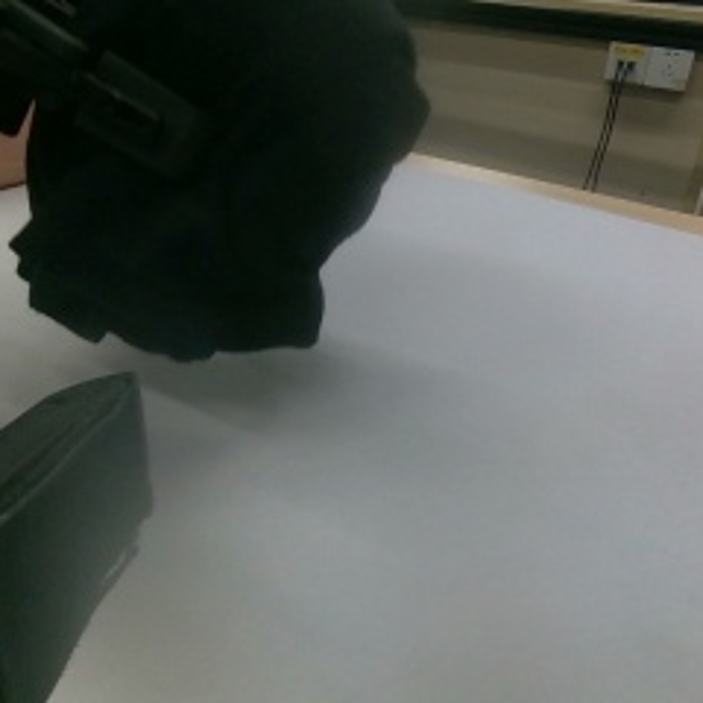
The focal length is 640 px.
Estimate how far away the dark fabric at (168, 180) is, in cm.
20.6
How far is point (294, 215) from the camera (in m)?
0.20
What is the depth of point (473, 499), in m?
0.21
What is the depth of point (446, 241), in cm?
39.5
